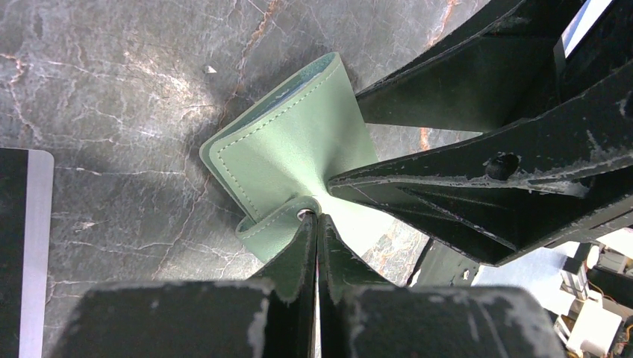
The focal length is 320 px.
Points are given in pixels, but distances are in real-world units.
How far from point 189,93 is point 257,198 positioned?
1.93 inches

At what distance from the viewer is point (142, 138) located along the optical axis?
11.7 cm

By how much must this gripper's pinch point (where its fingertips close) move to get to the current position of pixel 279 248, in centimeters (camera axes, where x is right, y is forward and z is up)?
(-1.8, 0.2, -1.4)

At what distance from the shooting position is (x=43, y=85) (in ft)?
0.317

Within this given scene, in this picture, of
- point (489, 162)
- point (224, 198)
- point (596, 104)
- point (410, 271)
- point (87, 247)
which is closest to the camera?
point (596, 104)

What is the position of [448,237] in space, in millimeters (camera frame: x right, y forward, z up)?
(56, 141, -25)

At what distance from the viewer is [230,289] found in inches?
1.31

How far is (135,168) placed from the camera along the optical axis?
118 millimetres

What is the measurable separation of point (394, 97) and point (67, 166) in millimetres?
133

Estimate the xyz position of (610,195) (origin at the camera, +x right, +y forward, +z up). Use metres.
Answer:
(0.071, 0.079, -0.004)

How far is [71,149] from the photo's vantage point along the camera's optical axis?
0.344 feet

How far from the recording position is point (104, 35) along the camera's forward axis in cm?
10.3

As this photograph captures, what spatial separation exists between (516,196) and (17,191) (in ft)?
0.543

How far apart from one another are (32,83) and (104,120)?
2.0cm

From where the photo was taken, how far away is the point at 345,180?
0.458 feet

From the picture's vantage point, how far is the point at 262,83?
141 mm

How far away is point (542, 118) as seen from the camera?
8.4 centimetres

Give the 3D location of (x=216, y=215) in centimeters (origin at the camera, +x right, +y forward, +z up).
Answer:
(-4.7, 14.4, -1.6)

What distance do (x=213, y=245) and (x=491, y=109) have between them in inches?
5.62

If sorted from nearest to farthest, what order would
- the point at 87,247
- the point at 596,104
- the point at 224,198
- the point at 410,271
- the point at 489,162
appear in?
the point at 596,104 → the point at 489,162 → the point at 87,247 → the point at 224,198 → the point at 410,271

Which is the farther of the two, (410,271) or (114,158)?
(410,271)

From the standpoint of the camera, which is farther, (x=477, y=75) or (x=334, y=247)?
(x=477, y=75)

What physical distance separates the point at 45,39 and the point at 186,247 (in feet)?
0.282

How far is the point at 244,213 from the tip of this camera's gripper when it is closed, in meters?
0.035

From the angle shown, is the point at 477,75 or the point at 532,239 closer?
the point at 532,239

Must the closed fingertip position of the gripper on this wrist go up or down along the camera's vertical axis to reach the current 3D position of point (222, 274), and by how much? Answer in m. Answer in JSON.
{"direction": "down", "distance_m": 0.026}

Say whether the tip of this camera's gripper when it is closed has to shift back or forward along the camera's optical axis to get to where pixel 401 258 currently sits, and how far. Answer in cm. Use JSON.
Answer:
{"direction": "forward", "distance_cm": 10.1}
